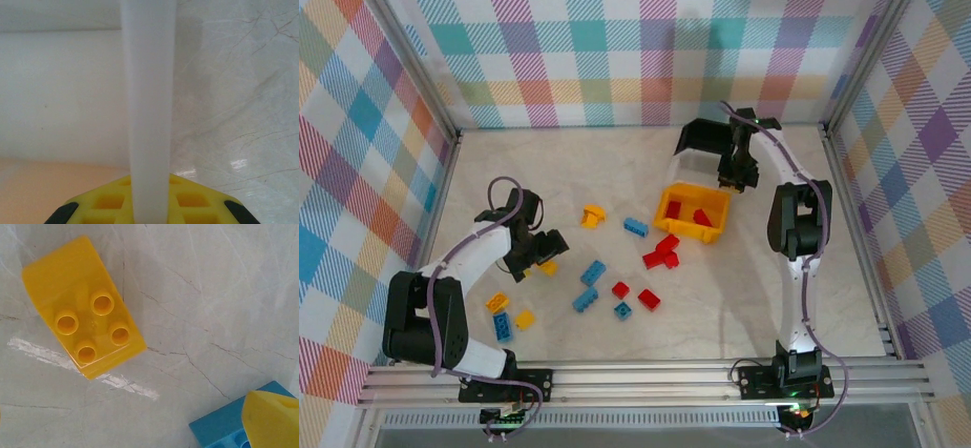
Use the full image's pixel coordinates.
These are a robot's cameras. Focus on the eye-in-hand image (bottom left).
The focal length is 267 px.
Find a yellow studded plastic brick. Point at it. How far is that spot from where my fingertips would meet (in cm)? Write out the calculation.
Where the fingertips would meet: pixel (120, 405), depth ~ 9.3 cm
Yellow studded plastic brick: pixel (85, 307), depth ~ 10.7 cm
Ahead = object depth - fingertip depth = 10.7 - 9.3 = 1.4 cm
Right of the fingertips ~ -1.4 cm
Down from the fingertips ~ -3.4 cm
Straight-line distance = sqrt(ahead**2 + right**2 + down**2) = sqrt(1.4**2 + (-1.4)**2 + (-3.4)**2) = 3.9 cm
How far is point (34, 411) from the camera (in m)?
0.142
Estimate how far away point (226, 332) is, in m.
0.150
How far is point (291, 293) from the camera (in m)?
0.150
